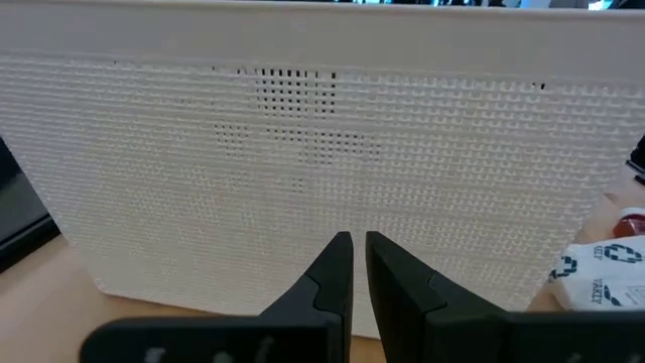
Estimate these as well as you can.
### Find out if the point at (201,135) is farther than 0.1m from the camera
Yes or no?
Yes.

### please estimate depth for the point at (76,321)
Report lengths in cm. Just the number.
24.5

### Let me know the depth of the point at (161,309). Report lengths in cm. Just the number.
25.5

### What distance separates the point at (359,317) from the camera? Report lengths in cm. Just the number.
22.5

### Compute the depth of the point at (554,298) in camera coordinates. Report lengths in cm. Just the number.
28.0

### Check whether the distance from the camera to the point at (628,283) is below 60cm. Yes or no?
Yes.

